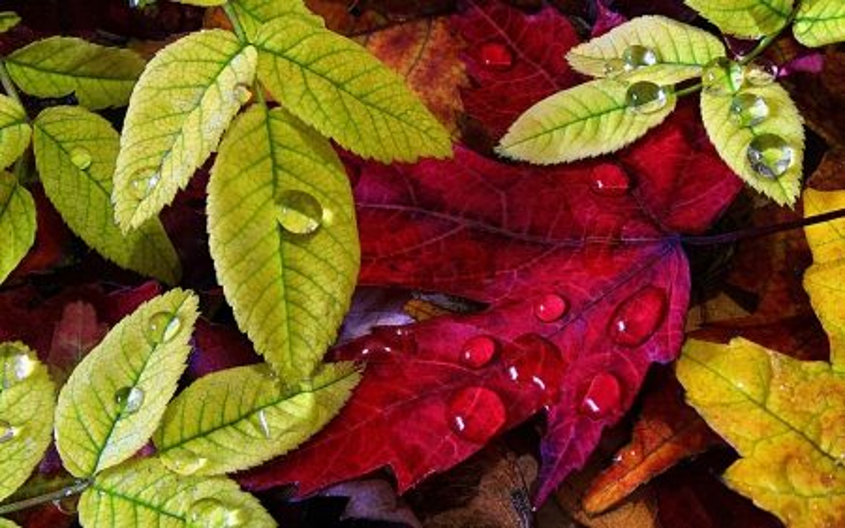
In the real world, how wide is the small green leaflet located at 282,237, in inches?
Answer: 0.8 inches
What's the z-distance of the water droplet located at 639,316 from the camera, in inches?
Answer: 8.1 inches
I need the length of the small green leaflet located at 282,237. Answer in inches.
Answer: 1.5 inches
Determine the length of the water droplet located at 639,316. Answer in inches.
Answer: 0.4 inches
